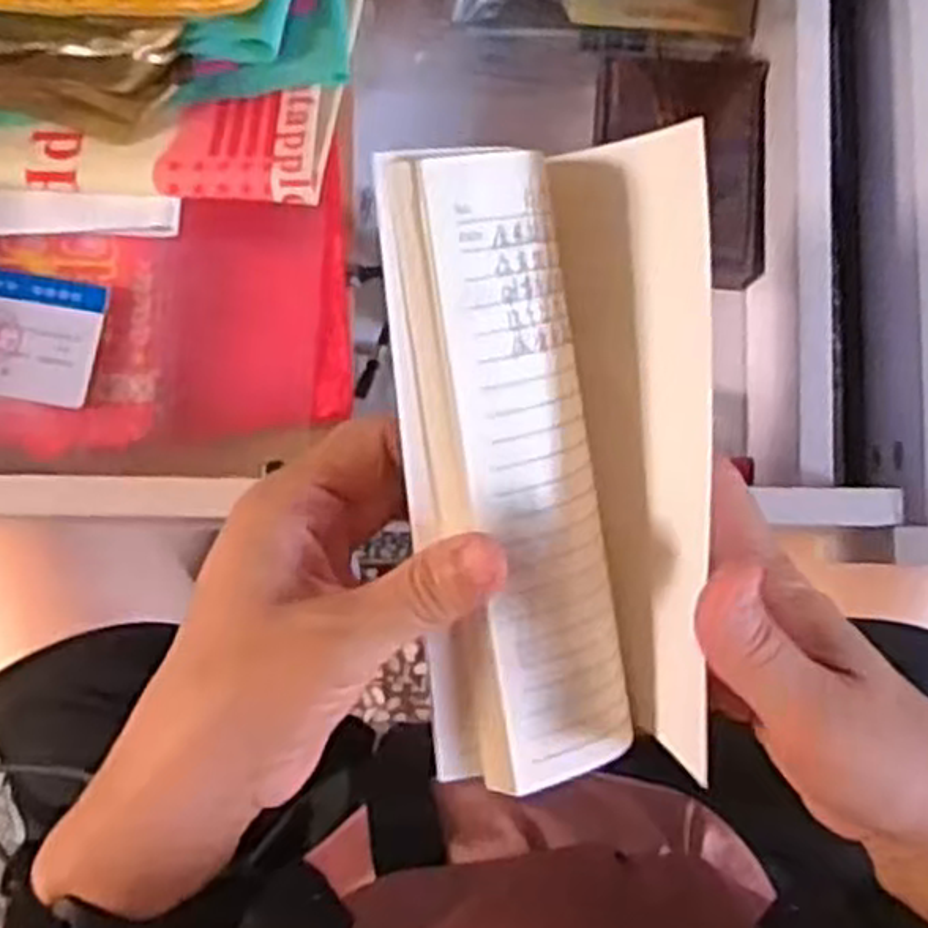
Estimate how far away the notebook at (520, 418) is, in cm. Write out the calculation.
Edges: (504, 146), (561, 784)
True size ≈ 20.4 cm
Apparent size = sqrt((561 - 504)^2 + (784 - 146)^2) = 641 px
Focal length ≈ 1100 px
Depth = focal length * true size / apparent size = 1100 * 20.4 / 641 = 35.0 cm
